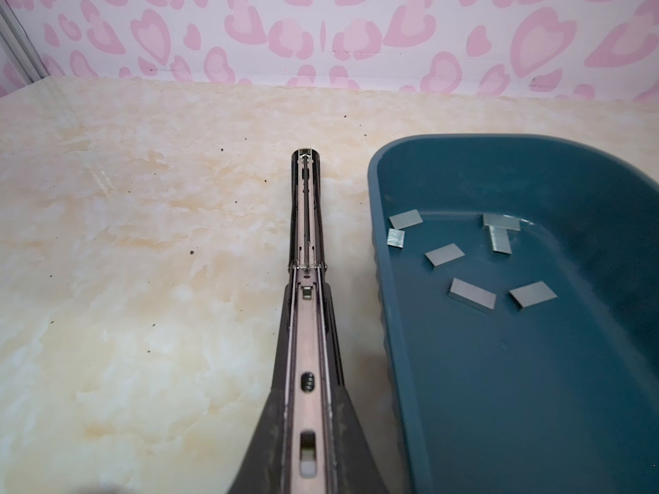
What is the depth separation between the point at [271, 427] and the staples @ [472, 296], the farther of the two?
11.9 cm
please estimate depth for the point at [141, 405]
14.7 cm
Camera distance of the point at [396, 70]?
45.7 cm
